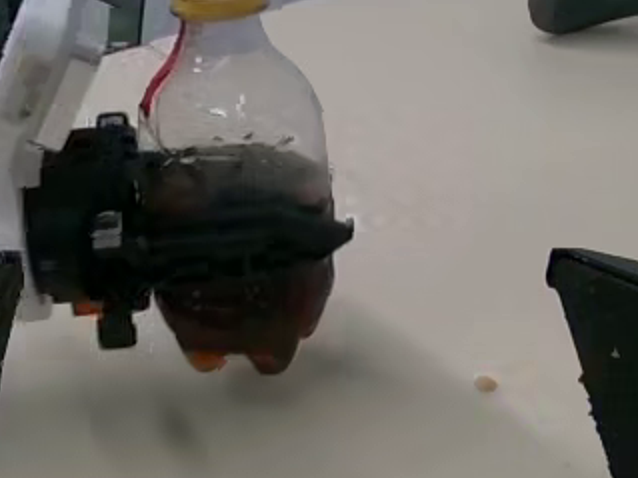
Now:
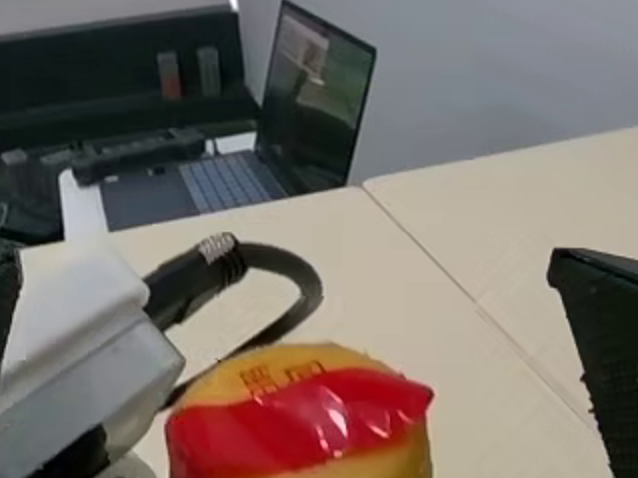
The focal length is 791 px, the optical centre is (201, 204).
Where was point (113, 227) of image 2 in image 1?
out of view
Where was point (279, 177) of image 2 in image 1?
hidden
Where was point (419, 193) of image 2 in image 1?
hidden
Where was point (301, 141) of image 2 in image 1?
hidden
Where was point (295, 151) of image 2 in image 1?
hidden
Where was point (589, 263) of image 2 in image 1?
on the gripper
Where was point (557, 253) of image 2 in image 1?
on the gripper
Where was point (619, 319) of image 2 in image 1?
on the gripper
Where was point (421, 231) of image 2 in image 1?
hidden
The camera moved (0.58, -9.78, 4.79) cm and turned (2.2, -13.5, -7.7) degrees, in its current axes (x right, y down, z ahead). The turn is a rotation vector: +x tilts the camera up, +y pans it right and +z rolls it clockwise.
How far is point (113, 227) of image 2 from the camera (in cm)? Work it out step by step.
In image 1: out of view, so can't triangulate
Depth by eye ≈ 94.5 cm
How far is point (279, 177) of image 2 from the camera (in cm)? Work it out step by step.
In image 1: hidden, so can't triangulate
Depth by eye ≈ 99.9 cm
